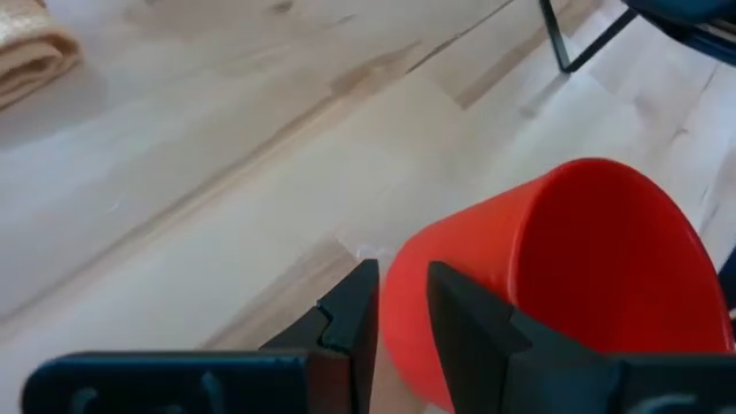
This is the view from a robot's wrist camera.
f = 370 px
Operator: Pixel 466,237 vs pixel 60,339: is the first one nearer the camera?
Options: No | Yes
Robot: Yes
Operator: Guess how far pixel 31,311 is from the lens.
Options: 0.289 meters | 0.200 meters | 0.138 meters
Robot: 0.138 meters
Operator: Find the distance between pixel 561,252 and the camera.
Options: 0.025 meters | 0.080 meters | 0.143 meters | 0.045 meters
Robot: 0.143 meters
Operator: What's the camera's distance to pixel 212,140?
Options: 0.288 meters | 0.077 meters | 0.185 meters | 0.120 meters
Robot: 0.185 meters
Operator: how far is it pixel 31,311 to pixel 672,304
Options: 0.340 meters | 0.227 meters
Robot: 0.227 meters
